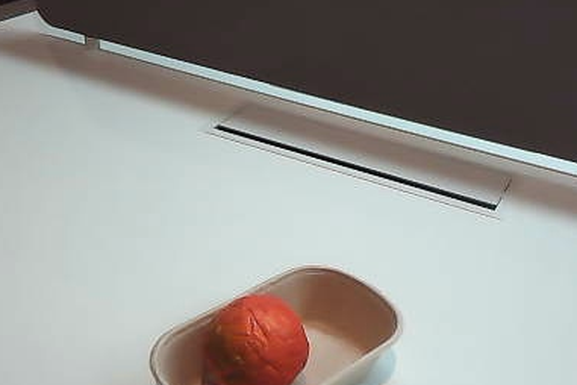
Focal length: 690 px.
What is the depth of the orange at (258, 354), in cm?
48.2
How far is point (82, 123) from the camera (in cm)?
86.8
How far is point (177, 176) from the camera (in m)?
0.775
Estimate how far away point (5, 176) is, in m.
0.748
